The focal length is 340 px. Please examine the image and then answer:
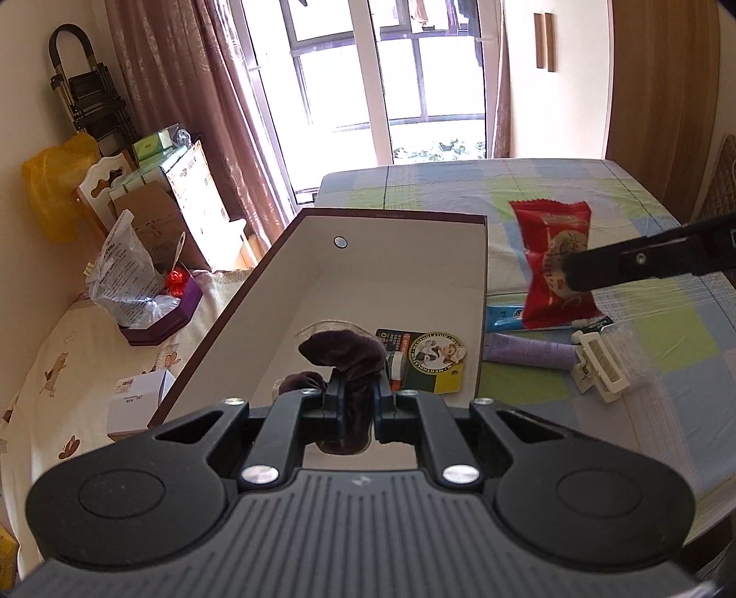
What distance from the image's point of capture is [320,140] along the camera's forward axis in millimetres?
1871

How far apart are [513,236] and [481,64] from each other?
1.450 metres

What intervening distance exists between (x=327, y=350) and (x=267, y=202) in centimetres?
164.6

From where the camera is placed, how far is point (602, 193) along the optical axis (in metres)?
0.598

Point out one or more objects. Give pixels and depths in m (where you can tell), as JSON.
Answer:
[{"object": "brown box", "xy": [479, 295]}, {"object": "white hair clip", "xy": [600, 368], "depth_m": 0.303}, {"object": "folded trolley", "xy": [88, 92]}, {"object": "yellow bag", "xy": [55, 184]}, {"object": "bed stand cardboard boxes", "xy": [184, 203], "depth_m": 1.027}, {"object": "dark brown velvet scrunchie", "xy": [343, 354], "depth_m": 0.147}]

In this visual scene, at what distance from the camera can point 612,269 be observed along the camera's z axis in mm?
133

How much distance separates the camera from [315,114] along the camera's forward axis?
1769 mm

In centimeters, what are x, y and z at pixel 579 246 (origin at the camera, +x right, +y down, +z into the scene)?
(11.1, -2.3, 14.7)

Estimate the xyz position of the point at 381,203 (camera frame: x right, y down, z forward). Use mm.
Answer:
(40, -179, 668)

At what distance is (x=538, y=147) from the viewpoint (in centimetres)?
117.0

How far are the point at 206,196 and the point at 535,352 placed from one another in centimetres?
127.3

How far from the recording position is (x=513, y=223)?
56.2 cm

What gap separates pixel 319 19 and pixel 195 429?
210.5cm

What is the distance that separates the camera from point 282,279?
0.427 metres

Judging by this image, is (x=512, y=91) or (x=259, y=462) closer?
(x=259, y=462)

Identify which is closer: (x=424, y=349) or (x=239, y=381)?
(x=239, y=381)

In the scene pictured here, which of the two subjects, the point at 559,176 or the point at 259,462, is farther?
the point at 559,176

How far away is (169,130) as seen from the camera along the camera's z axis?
1.141 metres
